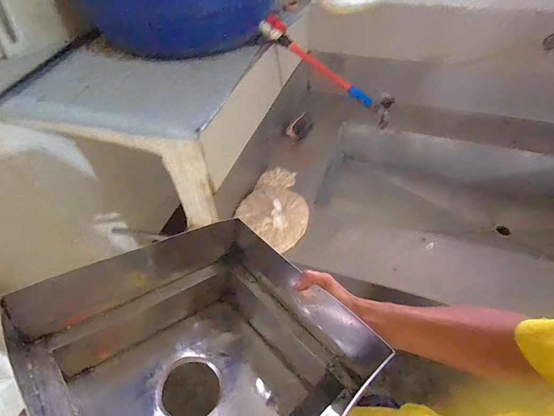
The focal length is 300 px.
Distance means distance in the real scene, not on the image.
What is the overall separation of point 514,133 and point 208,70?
1339mm

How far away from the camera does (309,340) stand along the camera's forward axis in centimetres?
51.7

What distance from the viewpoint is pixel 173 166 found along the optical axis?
0.747m

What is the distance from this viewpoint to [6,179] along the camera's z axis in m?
0.965

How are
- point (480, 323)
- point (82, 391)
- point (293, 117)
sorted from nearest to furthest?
1. point (480, 323)
2. point (82, 391)
3. point (293, 117)

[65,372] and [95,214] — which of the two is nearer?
[65,372]

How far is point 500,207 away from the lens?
128.3cm

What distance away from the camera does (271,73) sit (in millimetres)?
1012

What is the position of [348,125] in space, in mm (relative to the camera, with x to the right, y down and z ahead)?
(311, -359, 1322)

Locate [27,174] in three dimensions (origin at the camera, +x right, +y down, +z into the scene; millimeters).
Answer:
(-844, -114, 1028)

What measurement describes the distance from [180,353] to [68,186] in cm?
96.8

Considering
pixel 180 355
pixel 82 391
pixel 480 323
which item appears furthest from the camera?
pixel 180 355

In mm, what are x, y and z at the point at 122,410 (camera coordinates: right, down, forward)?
(-226, 296, 444)

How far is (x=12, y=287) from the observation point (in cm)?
100.7

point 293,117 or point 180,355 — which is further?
point 293,117

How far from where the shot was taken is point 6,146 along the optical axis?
3.125 feet

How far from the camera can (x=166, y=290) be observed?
0.593m

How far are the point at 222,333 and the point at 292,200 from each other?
45.0 cm

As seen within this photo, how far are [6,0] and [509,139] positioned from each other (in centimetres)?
187.8

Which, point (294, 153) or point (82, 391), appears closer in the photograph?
point (82, 391)

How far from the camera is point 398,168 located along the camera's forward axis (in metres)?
1.316

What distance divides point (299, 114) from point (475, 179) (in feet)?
2.598

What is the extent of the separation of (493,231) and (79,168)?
1.657 metres
